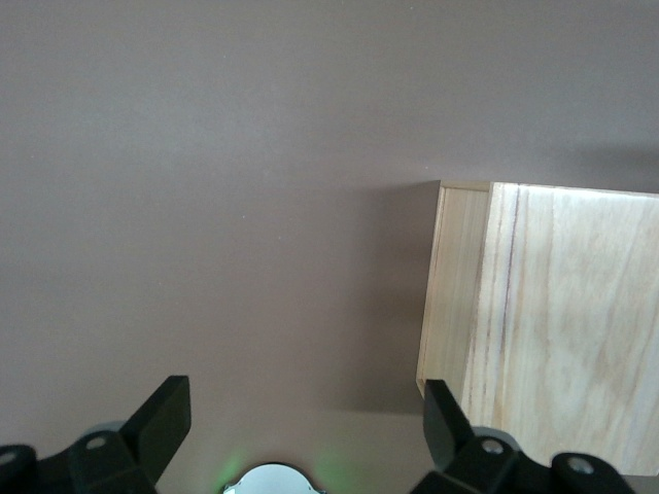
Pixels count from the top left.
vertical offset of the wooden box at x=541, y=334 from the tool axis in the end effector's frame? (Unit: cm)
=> The TCP, moving up or down in the gripper's frame to center on the wooden box at x=541, y=334, needs to go 5.9 cm down.
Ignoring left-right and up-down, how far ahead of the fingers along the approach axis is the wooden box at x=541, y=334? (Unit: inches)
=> 11.3 in or so.
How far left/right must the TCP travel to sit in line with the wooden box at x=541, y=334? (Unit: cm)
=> Roughly 24.9 cm right for the wooden box at x=541, y=334.
